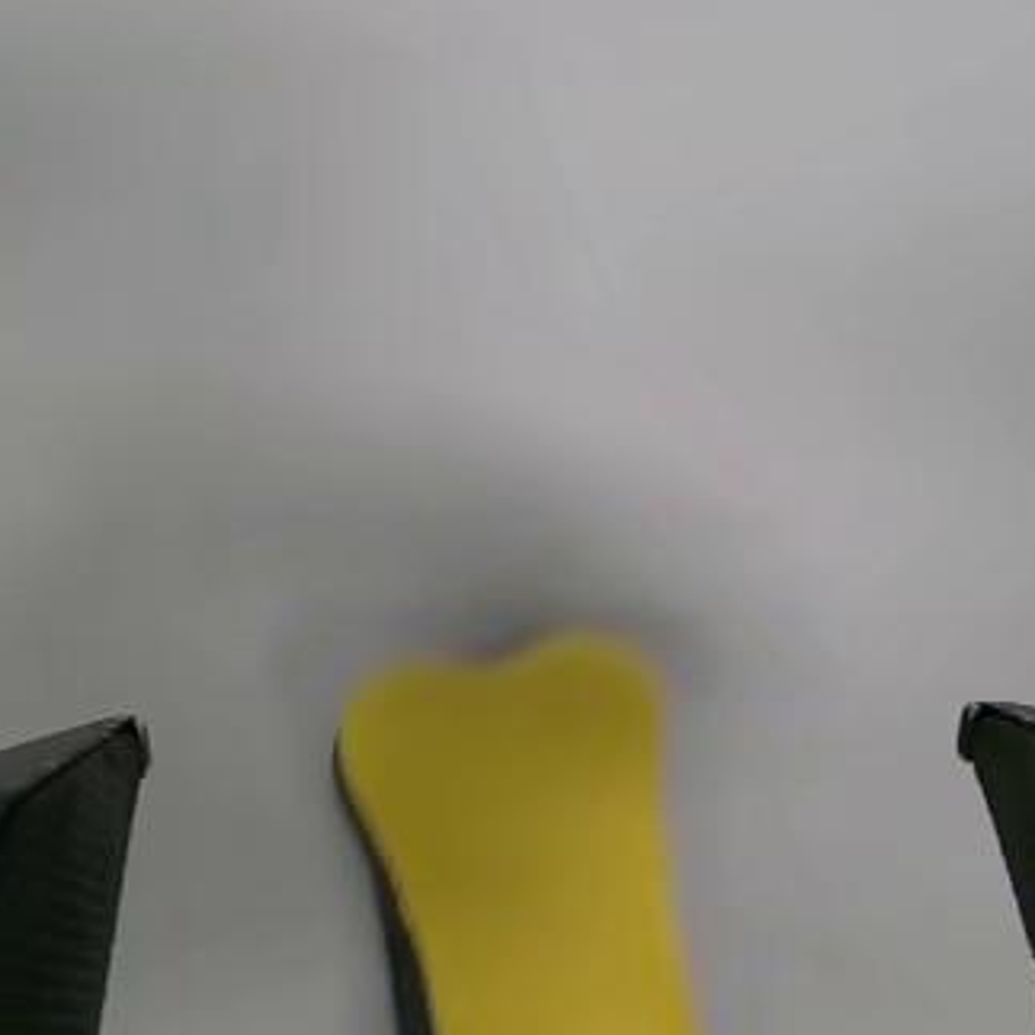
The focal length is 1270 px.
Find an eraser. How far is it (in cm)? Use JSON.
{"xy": [533, 956], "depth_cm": 14.3}
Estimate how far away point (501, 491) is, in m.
0.16
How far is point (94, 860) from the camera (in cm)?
9.2
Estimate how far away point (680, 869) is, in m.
0.15
